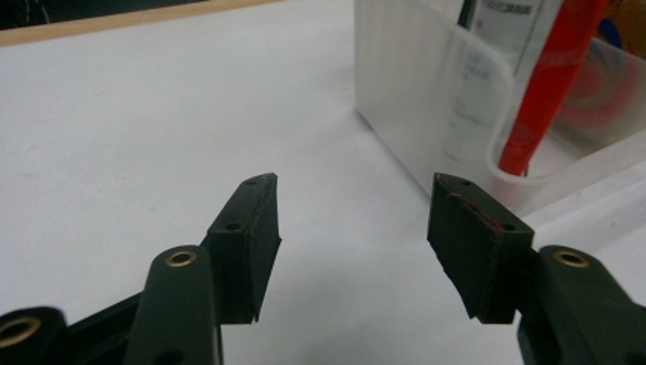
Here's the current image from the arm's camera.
Give me the range from the camera to the red pouch near (543, 92). (Unit: millimetres) Reply in plain English.

Estimated at 109mm.

Estimate the distance between the camera and the surface at (182, 183). (Unit: millimetres) Reply in plain English.

The camera is 189mm from the surface at (182, 183).

Determine the distance from the surface at (43, 218) to the red pouch near (543, 92). (Unit: millimetres) Reply in plain English.

Estimated: 235mm.

Which is farther from the spot the photo was taken from, the surface at (154, 87) or the surface at (398, 228)? Reply in plain English.

the surface at (154, 87)

What's the camera's distance to the surface at (489, 126)? (Unit: millimetres) Reply in plain English.

The depth is 120mm.

Depth reading at the surface at (93, 253)? (Unit: millimetres) Reply in plain English.

It's roughly 160mm from the lens.

Determine whether the surface at (67, 163) is positioned at a distance of less than 98mm from the camera. (yes/no)

No.

What is the distance between the surface at (67, 163) and the surface at (182, 183), measured point to point? (Unit: millimetres) Reply in plain English.

Straight line: 74mm.

